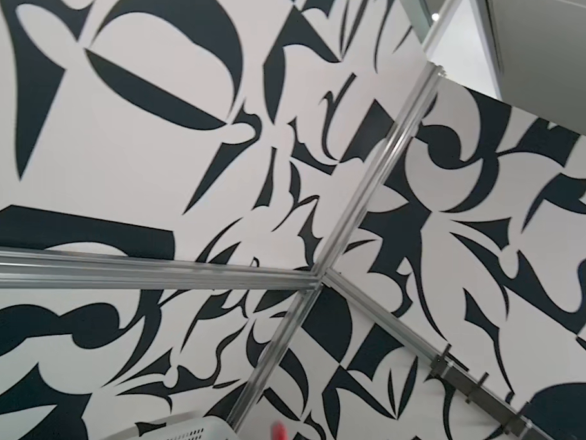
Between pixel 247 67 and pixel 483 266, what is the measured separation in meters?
0.596

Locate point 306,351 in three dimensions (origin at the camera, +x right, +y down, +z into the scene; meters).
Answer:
(0.031, 0.297, 1.038)

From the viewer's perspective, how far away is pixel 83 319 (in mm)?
581

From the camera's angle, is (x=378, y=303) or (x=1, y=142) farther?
(x=378, y=303)

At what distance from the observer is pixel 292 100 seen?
679 mm

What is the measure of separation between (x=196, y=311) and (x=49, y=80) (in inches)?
18.56

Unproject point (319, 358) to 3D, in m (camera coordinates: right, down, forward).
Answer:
(0.061, 0.308, 1.020)

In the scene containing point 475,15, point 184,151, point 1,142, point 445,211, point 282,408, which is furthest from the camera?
point 475,15

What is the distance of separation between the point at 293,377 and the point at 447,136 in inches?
24.59

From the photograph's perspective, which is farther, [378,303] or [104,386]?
[378,303]

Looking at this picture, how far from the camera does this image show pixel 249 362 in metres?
1.039

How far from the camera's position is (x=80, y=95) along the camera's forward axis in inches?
16.85

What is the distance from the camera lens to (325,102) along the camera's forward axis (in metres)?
0.745

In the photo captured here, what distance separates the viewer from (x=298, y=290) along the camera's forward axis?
1.035m

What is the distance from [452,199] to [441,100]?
20.6 centimetres

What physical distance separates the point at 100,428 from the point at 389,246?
66.5 cm

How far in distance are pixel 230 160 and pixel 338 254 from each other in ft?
1.488

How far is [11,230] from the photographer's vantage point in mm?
439

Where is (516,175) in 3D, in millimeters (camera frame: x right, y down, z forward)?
(431, -79, 868)

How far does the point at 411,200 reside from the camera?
0.962 metres

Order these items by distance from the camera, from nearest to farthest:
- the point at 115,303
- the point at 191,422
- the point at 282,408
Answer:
the point at 115,303
the point at 191,422
the point at 282,408

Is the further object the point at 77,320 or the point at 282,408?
the point at 282,408

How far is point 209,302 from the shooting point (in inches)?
31.22
